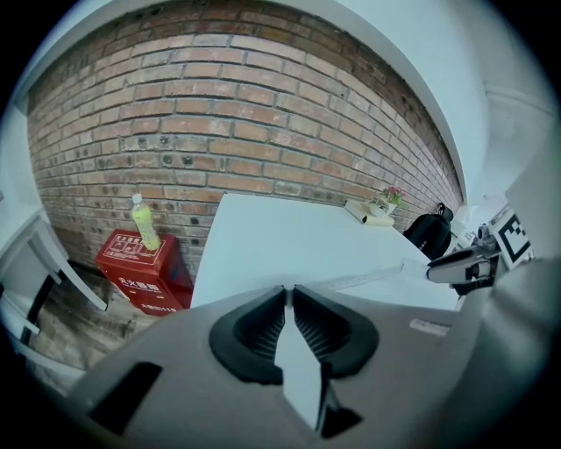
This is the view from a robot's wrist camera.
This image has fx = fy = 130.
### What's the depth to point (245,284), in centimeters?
19.0

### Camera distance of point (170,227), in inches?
17.8

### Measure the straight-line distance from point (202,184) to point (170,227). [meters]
0.249

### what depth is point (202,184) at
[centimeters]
40.7

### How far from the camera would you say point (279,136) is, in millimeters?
386

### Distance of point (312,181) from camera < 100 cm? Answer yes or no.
yes

